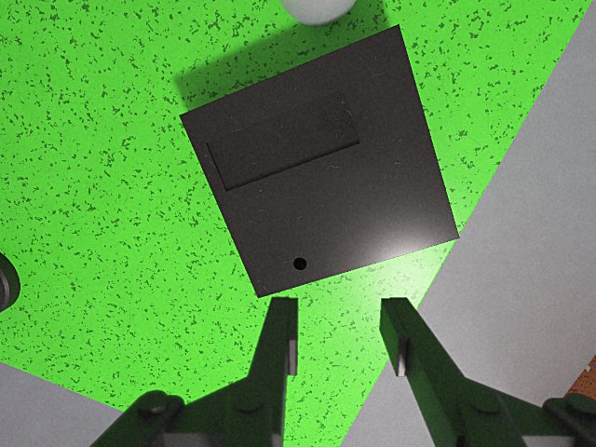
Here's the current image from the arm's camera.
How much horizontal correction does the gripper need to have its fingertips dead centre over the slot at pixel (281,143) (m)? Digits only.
0.057
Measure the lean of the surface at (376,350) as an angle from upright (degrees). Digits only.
90
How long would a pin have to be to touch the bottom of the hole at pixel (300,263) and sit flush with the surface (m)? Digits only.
0.017
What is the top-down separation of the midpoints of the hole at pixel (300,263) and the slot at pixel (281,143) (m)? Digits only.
0.117
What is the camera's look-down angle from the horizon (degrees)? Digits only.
72
